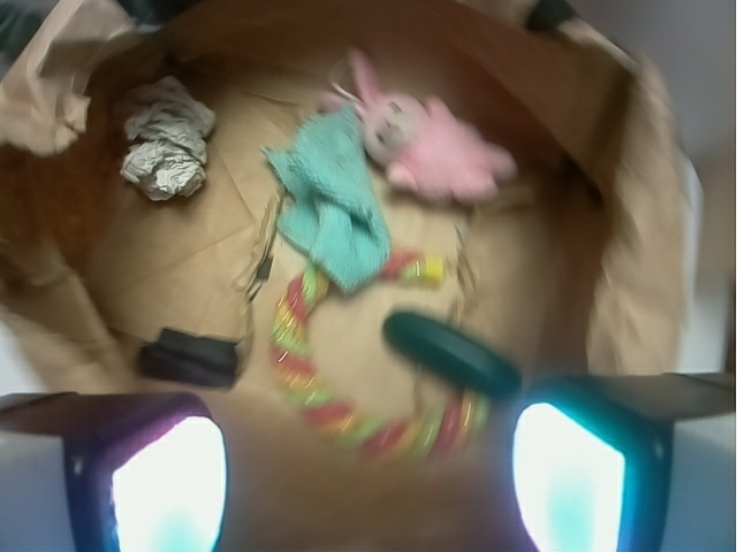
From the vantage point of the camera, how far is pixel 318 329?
212 mm

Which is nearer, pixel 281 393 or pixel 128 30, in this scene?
pixel 128 30

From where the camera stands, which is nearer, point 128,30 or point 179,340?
point 128,30

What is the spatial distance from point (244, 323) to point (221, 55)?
16.8 cm

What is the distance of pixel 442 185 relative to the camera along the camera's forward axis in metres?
0.208

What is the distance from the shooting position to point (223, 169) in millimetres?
228

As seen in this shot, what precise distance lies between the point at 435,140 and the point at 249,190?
112mm

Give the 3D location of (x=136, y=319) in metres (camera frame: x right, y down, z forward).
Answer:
(-0.120, 0.021, 0.208)

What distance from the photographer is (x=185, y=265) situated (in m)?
0.216

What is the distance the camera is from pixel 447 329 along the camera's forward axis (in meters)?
0.196

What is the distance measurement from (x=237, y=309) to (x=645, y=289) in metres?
0.183

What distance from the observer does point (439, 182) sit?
208mm

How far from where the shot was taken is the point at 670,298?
0.109 metres

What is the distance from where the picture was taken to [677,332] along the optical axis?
0.107 meters

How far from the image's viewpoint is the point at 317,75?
23.4cm

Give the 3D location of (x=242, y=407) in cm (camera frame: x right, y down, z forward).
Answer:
(-5.6, 6.6, 19.6)

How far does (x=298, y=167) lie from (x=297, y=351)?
0.095 metres

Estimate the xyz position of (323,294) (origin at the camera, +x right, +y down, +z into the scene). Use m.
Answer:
(-0.015, 0.007, 0.208)

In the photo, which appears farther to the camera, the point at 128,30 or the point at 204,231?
the point at 204,231

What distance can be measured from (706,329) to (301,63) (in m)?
0.292

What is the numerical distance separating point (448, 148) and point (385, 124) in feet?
0.124
